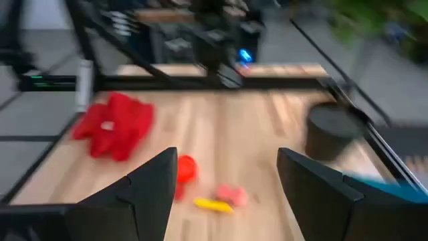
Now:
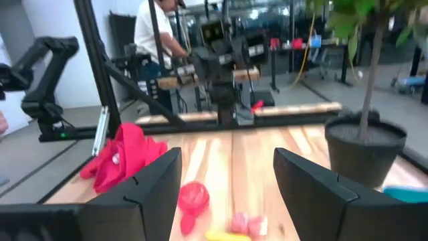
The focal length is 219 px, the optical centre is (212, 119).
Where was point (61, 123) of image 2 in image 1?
[38, 72]
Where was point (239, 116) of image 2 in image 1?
[225, 76]
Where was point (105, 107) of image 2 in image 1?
[88, 61]
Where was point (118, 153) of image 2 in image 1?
[109, 121]
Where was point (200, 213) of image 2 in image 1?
[189, 182]
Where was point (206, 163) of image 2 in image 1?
[193, 128]
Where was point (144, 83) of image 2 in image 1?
[118, 14]
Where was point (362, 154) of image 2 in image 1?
[331, 142]
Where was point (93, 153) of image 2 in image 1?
[79, 110]
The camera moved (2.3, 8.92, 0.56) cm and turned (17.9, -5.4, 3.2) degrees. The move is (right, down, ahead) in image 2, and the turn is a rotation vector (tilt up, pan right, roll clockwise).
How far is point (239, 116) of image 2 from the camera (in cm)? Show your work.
Same point in image 1: (225, 76)
Lens distortion: small
With the camera's turn undone = (225, 76) rotated by (-17.9, 5.4, -3.2) degrees = (245, 144)
Disparity in y = 144 - 116 = 28 px
Pixels from centre = 144 - 119 = 25 px
Depth = (focal length * move down - pixels from centre * move ahead) / disparity = (219 * 8.92 - 25 * 0.56) / 28 = (1953.48 - 14) / 28 = 1939.48 / 28 = 69.3 cm
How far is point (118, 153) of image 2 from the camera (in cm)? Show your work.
Same point in image 1: (109, 121)
Lens distortion: small
With the camera's turn undone = (109, 121) rotated by (-17.9, 5.4, -3.2) degrees = (131, 196)
Disparity in y = 196 - 153 = 43 px
Pixels from centre = 196 - 119 = 77 px
Depth = (focal length * move down - pixels from centre * move ahead) / disparity = (219 * 8.92 - 77 * 0.56) / 43 = (1953.48 - 43.12) / 43 = 1910.36 / 43 = 44.4 cm
